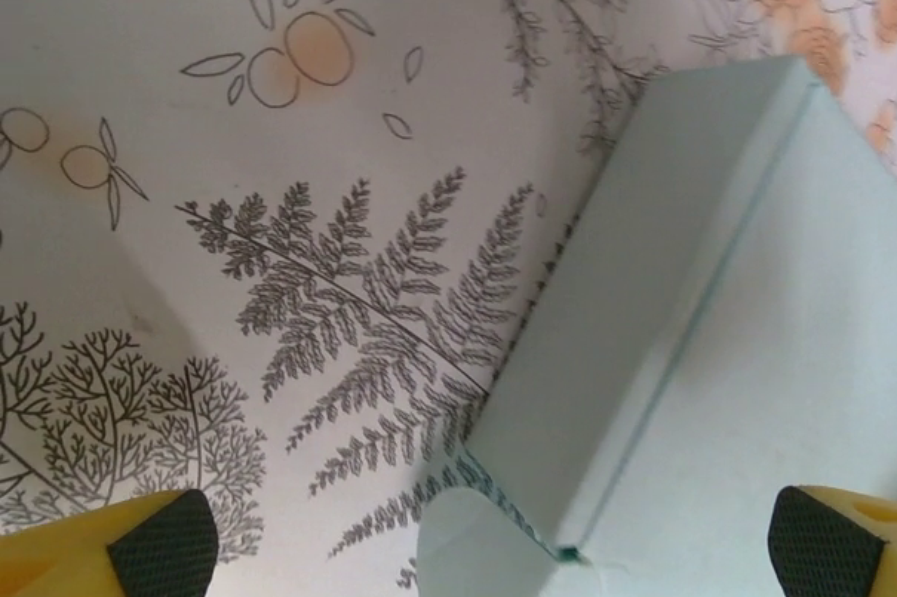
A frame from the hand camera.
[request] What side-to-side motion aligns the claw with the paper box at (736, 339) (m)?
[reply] 0.049 m right.
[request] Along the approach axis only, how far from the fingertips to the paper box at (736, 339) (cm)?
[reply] 3.0 cm.
